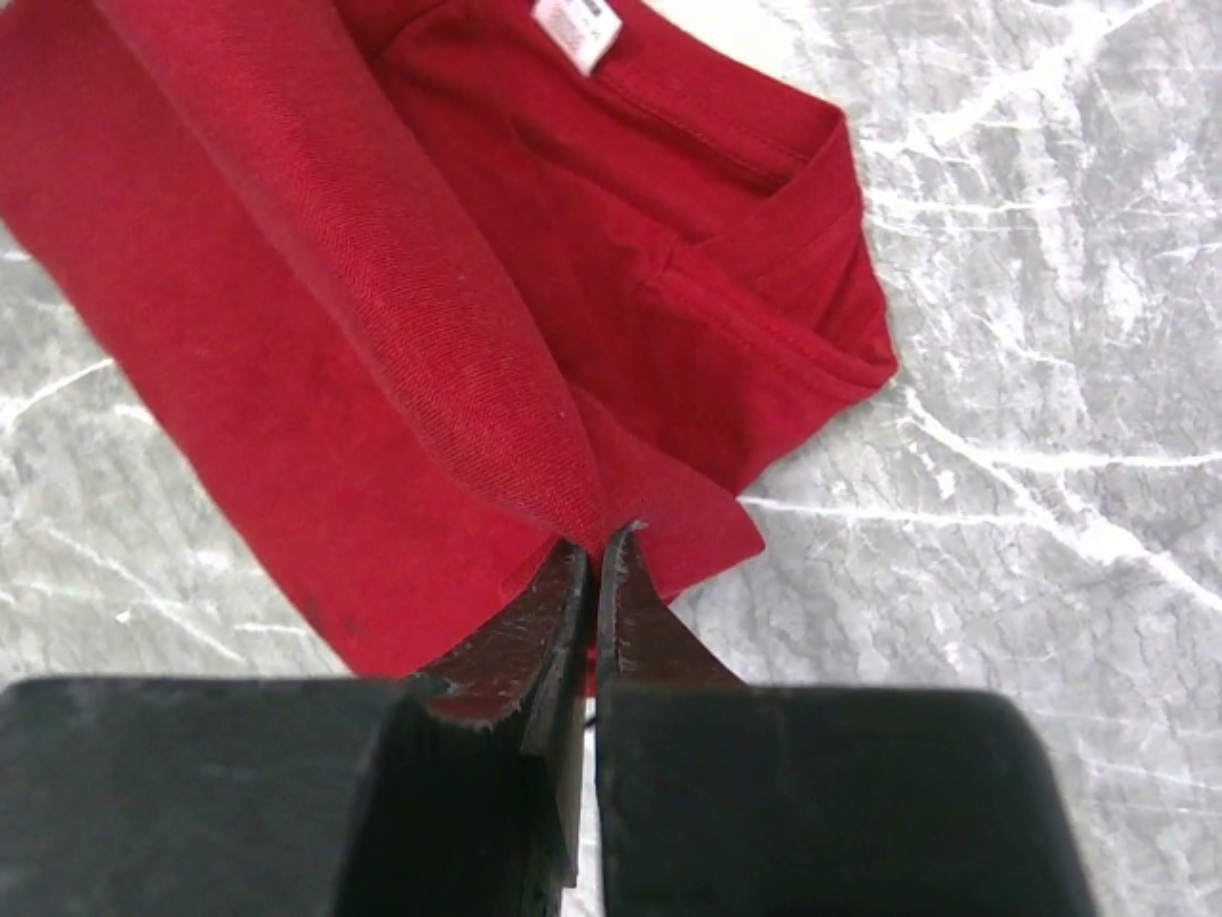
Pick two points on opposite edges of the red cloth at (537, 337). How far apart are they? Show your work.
Physical size ≈ 26.7 cm
Edge pixels: (98, 337), (886, 337)
Size in the image = 886 − 98 = 788 px
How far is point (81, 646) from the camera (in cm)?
30.3
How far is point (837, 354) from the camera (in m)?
0.219
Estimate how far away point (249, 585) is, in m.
0.286
